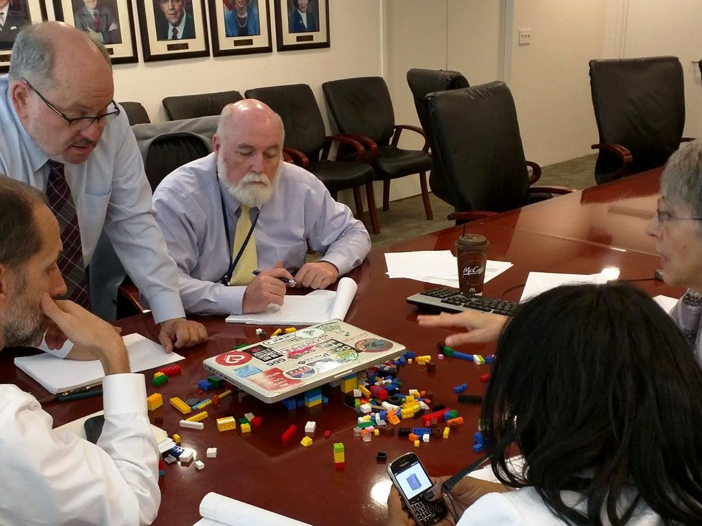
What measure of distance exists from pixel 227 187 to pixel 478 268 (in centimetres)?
91

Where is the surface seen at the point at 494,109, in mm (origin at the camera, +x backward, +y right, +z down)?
(-3167, 638, -679)

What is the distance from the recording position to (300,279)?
6.87 ft

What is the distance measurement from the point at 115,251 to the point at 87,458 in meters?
1.29

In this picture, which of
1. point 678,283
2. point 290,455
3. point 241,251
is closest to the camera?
point 290,455

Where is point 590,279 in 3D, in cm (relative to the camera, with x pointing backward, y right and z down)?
(-202, 68, 5)

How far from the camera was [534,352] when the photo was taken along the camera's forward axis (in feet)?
2.72

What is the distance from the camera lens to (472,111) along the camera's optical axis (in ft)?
10.1

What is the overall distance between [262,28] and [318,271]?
328 centimetres

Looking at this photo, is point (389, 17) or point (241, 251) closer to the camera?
point (241, 251)

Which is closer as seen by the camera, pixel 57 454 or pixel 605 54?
pixel 57 454

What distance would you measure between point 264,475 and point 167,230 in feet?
4.19

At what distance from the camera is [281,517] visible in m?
1.04

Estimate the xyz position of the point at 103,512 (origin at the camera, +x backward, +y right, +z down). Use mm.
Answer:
(-1031, -357, 361)

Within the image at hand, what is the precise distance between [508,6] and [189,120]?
171 inches

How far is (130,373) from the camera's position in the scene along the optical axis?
4.13 ft

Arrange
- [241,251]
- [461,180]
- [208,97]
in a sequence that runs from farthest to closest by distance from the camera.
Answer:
1. [208,97]
2. [461,180]
3. [241,251]

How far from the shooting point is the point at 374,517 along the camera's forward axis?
1072mm

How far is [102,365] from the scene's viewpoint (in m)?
1.35

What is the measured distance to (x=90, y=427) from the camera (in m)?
1.28

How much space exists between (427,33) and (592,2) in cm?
243

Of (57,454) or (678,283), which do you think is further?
(678,283)

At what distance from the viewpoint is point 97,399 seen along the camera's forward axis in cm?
144
